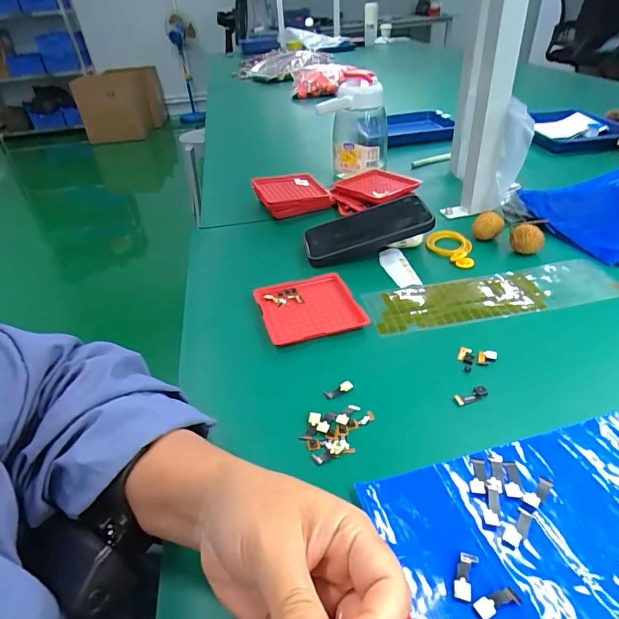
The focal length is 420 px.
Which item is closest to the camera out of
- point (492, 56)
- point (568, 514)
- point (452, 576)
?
point (452, 576)

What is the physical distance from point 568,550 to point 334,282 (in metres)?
0.313

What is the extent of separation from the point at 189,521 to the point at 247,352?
0.229 meters

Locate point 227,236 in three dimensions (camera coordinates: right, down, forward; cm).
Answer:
(-11.6, -10.2, 59.2)

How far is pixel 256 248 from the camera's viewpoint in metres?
0.560

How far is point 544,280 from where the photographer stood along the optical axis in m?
0.461

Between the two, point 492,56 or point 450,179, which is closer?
point 492,56

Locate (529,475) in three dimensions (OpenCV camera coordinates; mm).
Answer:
(149, 113, 285)

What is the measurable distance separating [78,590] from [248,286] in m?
0.316

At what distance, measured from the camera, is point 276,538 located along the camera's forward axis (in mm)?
173

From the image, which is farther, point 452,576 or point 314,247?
point 314,247

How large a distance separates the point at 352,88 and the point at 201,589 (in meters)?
0.710

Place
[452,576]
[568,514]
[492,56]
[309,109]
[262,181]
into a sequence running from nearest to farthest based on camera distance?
[452,576] < [568,514] < [492,56] < [262,181] < [309,109]

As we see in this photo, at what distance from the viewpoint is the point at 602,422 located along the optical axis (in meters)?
0.316

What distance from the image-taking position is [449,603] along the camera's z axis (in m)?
0.230

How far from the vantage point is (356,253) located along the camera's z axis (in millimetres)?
510

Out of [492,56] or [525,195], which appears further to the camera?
[525,195]

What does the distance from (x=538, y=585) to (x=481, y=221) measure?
1.330 feet

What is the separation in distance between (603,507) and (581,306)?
0.227 meters

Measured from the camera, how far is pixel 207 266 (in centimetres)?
54.0

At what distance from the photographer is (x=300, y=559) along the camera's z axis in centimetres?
16.7

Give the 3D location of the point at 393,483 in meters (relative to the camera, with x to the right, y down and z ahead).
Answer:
(0.057, 0.119, 0.287)

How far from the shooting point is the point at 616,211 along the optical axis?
58.0 cm
